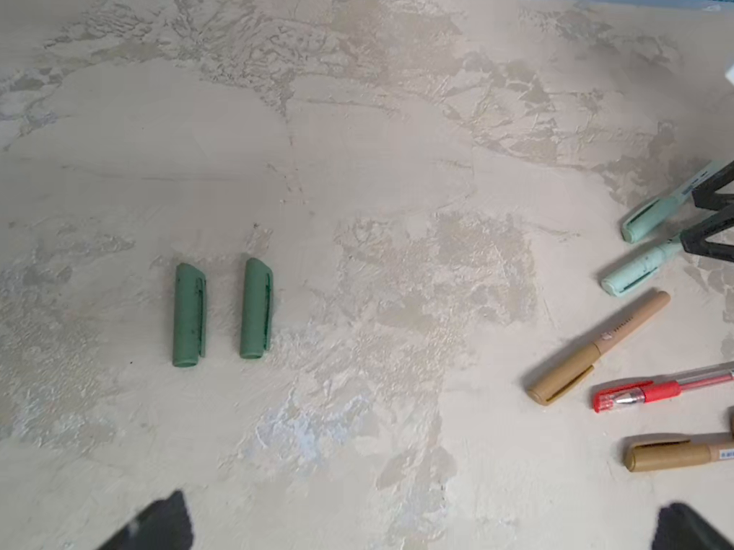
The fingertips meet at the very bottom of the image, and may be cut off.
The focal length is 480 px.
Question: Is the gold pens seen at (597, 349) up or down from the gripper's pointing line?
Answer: The gripper should go down.

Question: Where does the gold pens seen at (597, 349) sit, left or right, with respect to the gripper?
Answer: For the gold pens seen at (597, 349), it's right.

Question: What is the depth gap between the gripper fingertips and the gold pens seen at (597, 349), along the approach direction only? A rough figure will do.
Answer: Still 20 cm.

